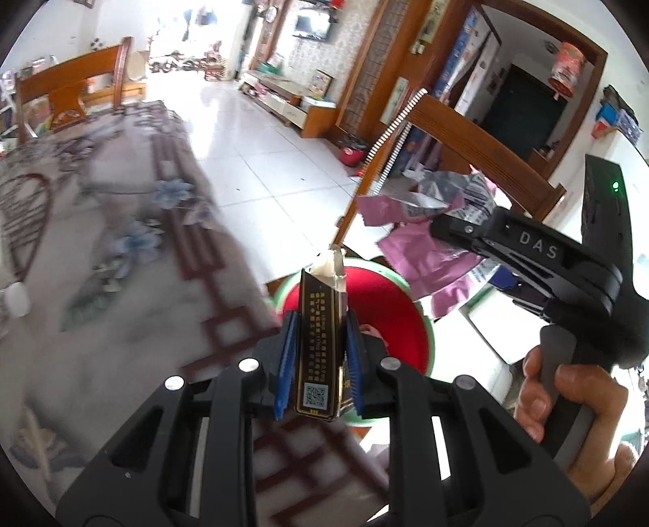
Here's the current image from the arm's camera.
nearest pick (the spot at pixel x=442, y=397, the spot at pixel x=388, y=290):
the spot at pixel x=442, y=397
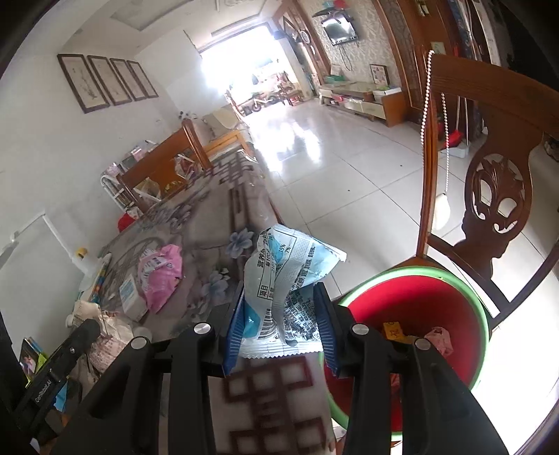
nearest pick (the spot at pixel x=305, y=200, the spot at pixel x=364, y=277):
the spot at pixel x=364, y=277
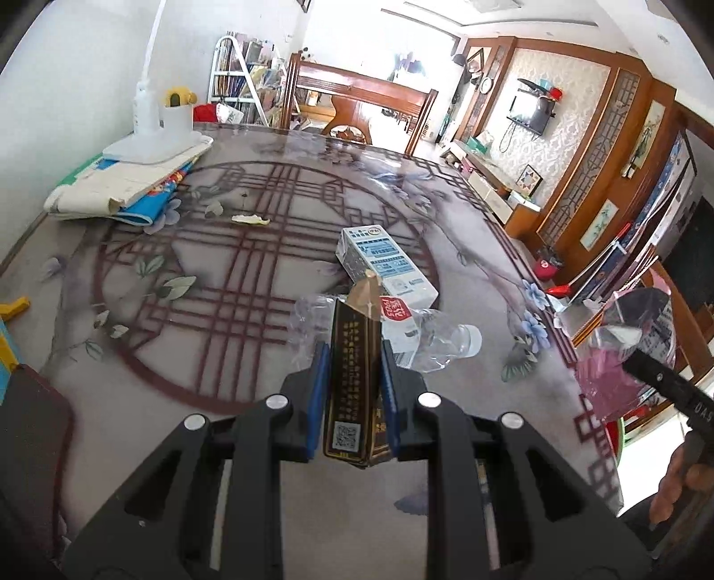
nearest pick (the spot at pixel x=366, y=174, the spot at pixel x=490, y=176):
the spot at pixel x=366, y=174
